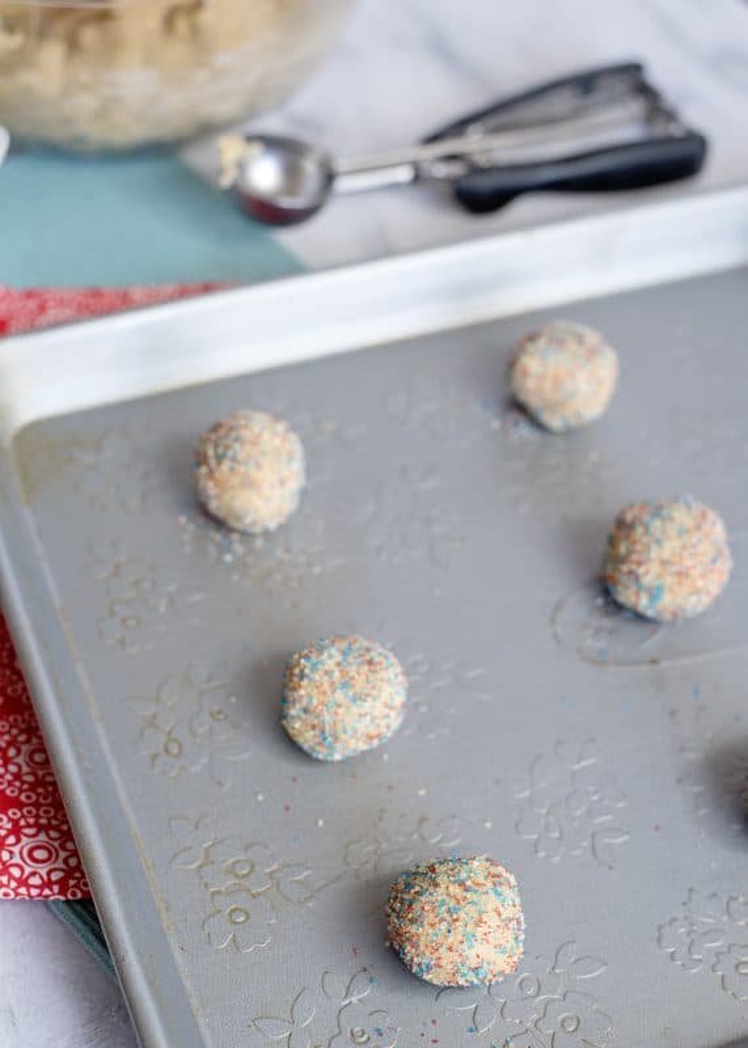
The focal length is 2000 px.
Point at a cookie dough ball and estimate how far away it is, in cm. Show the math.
Position in the image: (457, 921)
Edges: (388, 901), (523, 941)
Size in pixels = √((523 − 388)² + (941 − 901)²) = 141 px
Real size ≈ 3.9 cm
Depth = focal length × real size ÷ size in pixels = 2000 × 3.9 ÷ 141 = 55.3 cm
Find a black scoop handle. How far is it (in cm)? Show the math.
Position in the image: (586, 172)
Edges: (455, 193), (706, 148)
Size in pixels = √((706 − 455)² + (193 − 148)²) = 255 px
Real size ≈ 9.4 cm
Depth = focal length × real size ÷ size in pixels = 2000 × 9.4 ÷ 255 = 73.7 cm
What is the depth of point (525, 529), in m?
0.651
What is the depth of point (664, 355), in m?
0.695
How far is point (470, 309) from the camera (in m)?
0.700
